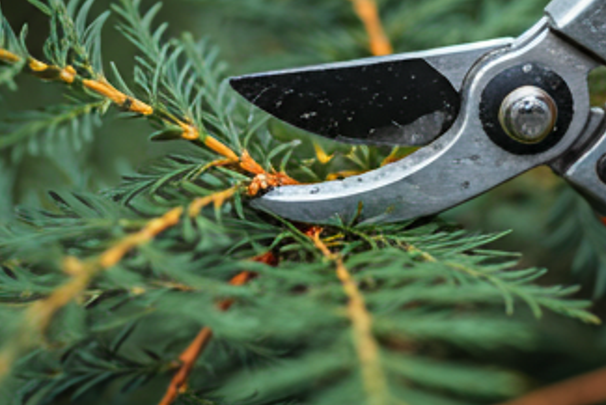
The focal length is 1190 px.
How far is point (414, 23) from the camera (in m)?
0.283
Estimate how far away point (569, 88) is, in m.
0.224
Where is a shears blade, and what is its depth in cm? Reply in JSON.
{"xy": [368, 96], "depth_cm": 21.5}
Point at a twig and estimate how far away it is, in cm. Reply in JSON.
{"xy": [577, 392], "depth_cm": 32.9}
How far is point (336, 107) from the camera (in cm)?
21.4
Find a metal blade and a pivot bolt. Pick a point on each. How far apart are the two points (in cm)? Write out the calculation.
Metal blade: pixel (444, 155), depth ≈ 21.7 cm
Pivot bolt: pixel (528, 114), depth ≈ 21.9 cm
Gap in the image plane ≈ 1.7 cm
Depth gap = 21.9 - 21.7 = 0.2 cm
Total distance = √(gap in the image plane² + depth gap²) = √(1.7² + 0.2²) = 1.7 cm
